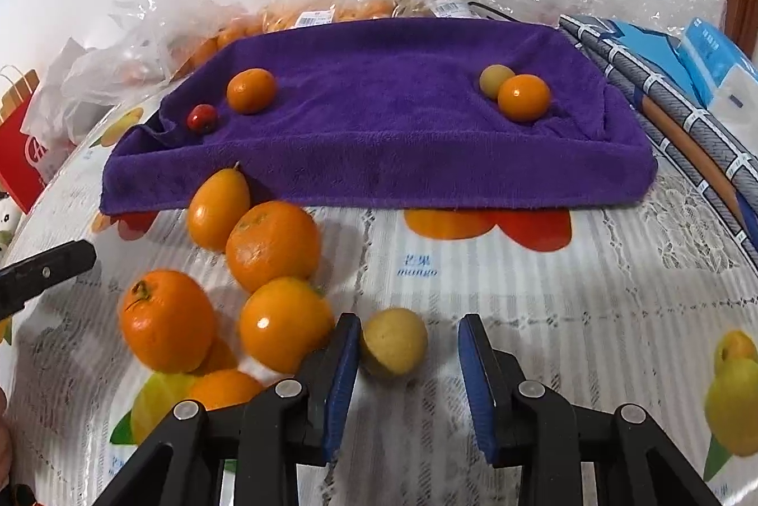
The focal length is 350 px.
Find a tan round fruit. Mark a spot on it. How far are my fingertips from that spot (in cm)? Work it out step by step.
Where the fingertips would meet: at (412, 331), depth ~ 12.9 cm
Tan round fruit: at (395, 334), depth ~ 10.7 cm
Ahead = object depth - fingertip depth = 10.7 - 12.9 = -2.2 cm
Right of the fingertips ~ -0.6 cm
Down from the fingertips ~ -0.5 cm
Distance = sqrt(ahead**2 + right**2 + down**2) = sqrt((-2.2)**2 + (-0.6)**2 + (-0.5)**2) = 2.3 cm
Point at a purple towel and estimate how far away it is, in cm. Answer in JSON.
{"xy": [379, 114], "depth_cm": 22.0}
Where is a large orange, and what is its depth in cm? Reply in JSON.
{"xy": [274, 242], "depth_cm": 12.3}
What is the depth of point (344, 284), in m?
0.145
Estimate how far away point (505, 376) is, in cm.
8.1
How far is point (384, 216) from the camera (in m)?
0.167
